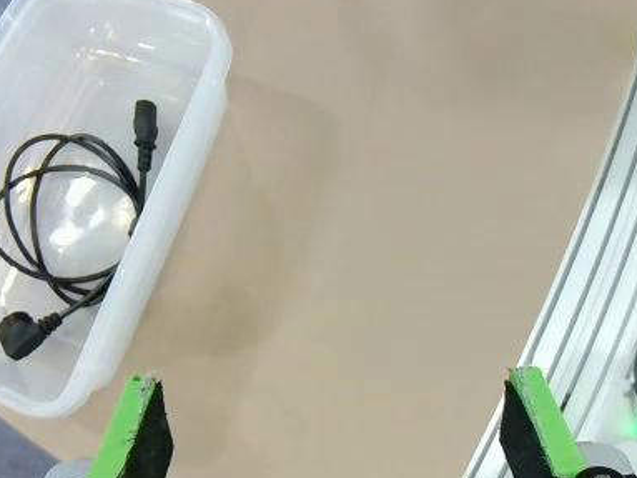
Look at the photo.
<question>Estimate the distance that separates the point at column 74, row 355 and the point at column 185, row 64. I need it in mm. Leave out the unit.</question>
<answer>278</answer>
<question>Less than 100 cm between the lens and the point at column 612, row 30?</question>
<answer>yes</answer>
